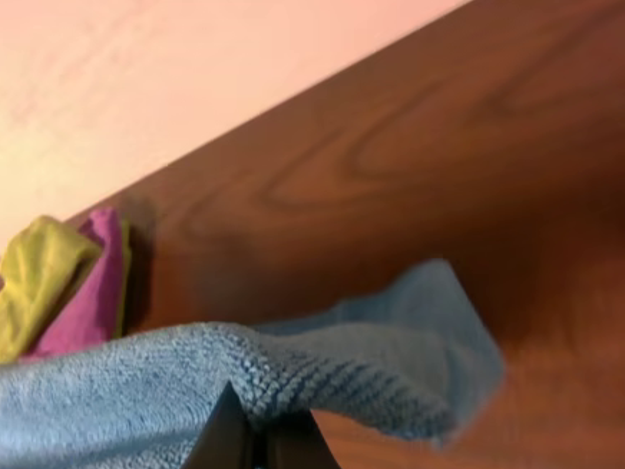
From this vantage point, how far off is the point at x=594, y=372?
23.2 centimeters
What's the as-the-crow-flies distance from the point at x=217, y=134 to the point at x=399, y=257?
31.9 centimeters
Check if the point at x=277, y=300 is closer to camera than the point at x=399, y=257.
no
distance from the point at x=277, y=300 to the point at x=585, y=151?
21.9 centimeters
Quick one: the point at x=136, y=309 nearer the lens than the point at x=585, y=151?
no
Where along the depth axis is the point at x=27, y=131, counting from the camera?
57.9 centimeters
